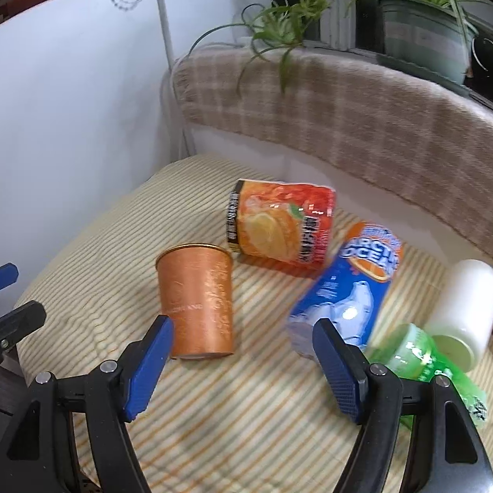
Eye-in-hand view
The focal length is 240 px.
<question>Which way would a fan aimed from the green tea cup at pixel [421, 355] at the orange paper cup at pixel [198, 300] push the air, left or right as seen by the camera?</question>
<answer>left</answer>
<question>Viewed from the camera, which direction does the orange paper cup at pixel [198, 300] move if it trades places with the blue Arctic Ocean cup at pixel [346, 292]: right or left?</question>
<answer>right</answer>
